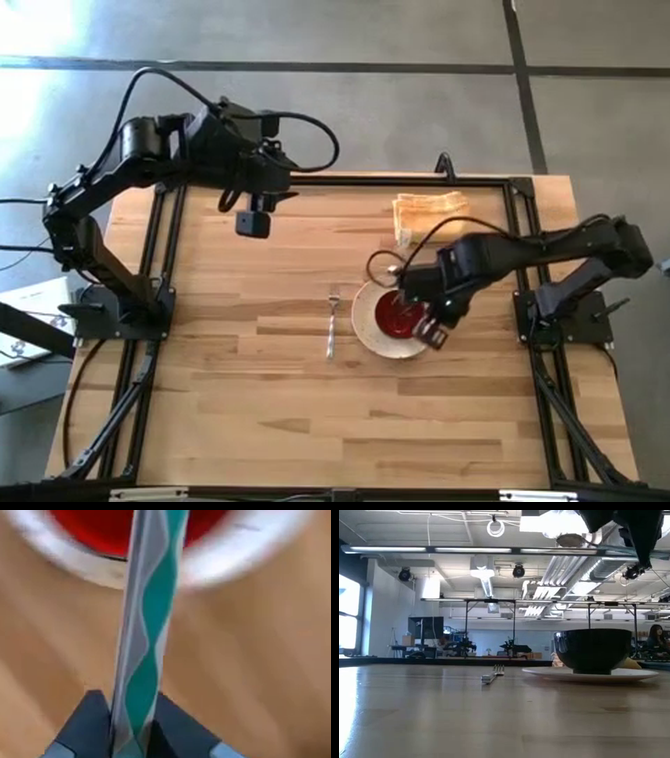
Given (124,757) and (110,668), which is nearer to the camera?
(124,757)

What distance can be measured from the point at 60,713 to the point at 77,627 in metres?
0.075

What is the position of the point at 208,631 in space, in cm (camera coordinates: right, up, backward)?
(2.8, 0.2, -29.1)

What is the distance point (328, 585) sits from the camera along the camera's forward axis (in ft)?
0.936

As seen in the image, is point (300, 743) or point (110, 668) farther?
point (300, 743)

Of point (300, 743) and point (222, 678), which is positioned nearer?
point (222, 678)

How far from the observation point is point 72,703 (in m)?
0.303

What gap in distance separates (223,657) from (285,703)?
0.198ft

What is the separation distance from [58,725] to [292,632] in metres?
0.185

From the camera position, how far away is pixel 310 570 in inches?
11.04

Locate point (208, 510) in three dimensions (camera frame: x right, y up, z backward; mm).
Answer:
(20, 61, -207)

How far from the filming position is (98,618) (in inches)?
11.03

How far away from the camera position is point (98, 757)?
0.226ft

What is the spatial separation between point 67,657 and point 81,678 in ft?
0.066

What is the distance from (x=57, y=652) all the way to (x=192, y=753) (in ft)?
0.754

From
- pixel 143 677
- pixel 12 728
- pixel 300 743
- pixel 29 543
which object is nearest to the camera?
pixel 143 677

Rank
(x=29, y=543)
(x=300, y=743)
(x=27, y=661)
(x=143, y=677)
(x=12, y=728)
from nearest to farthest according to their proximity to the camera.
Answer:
(x=143, y=677), (x=29, y=543), (x=27, y=661), (x=12, y=728), (x=300, y=743)

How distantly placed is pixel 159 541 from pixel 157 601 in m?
0.011

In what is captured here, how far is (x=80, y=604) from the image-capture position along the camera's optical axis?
275mm

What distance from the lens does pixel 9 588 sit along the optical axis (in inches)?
10.50

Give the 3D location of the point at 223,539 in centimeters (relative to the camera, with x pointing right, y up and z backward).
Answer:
(3.5, 5.9, -26.2)

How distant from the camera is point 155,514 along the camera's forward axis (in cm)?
6.8

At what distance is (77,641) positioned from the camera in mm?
285
